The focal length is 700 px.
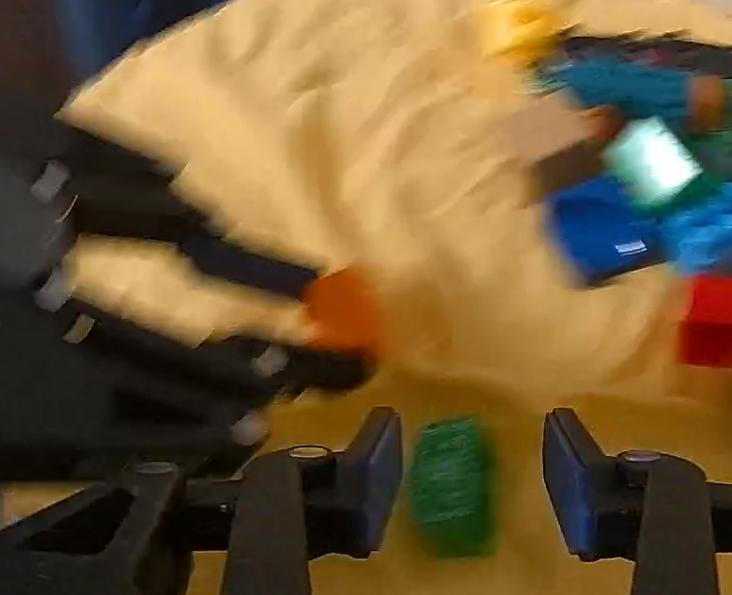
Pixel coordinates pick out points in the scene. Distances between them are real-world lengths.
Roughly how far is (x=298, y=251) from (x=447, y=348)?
71 mm

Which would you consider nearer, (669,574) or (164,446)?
(669,574)

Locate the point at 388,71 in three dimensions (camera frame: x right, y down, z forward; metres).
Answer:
(0.009, -0.104, 0.312)

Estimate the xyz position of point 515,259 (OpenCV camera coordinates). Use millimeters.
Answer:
(52, -13, 240)

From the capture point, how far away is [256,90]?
1.048ft

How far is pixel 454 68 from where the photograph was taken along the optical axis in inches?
11.98

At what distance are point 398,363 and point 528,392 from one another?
0.141 feet

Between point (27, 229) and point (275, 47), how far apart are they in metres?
0.222

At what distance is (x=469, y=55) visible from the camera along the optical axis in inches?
12.11

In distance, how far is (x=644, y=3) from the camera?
31.3cm

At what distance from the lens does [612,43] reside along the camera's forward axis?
265mm

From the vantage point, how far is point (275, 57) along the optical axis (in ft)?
1.096

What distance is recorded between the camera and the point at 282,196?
0.906 ft

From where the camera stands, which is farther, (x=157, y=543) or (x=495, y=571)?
(x=495, y=571)

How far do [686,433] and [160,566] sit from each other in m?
0.162

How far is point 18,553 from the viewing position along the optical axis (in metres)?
0.069

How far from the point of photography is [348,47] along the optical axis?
329 mm

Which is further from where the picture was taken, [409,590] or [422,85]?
[422,85]

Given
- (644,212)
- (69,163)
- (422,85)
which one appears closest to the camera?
(69,163)

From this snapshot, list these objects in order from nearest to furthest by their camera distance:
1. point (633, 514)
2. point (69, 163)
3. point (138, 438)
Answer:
1. point (633, 514)
2. point (138, 438)
3. point (69, 163)

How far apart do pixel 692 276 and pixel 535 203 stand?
6.6 centimetres

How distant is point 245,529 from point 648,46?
10.34 inches

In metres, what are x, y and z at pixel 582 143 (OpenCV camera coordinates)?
(0.076, -0.055, 0.237)
